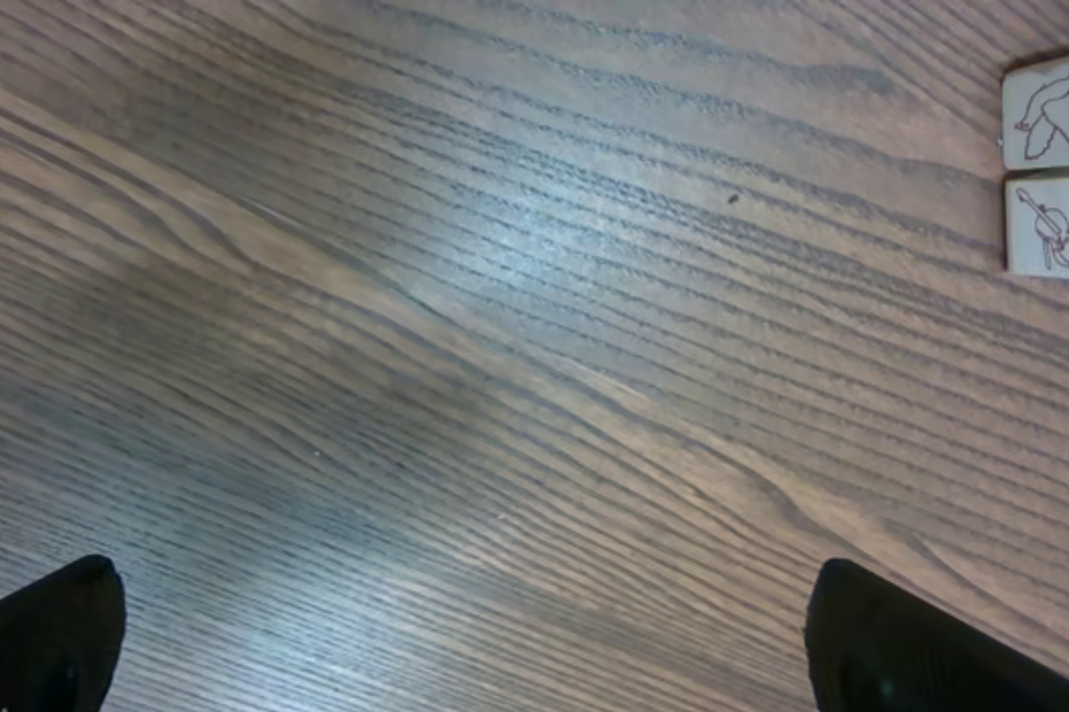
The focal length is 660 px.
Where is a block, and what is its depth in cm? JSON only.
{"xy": [1051, 89], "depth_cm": 18.6}
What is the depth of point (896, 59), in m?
0.194
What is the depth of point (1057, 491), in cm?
23.6
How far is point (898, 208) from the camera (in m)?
0.204
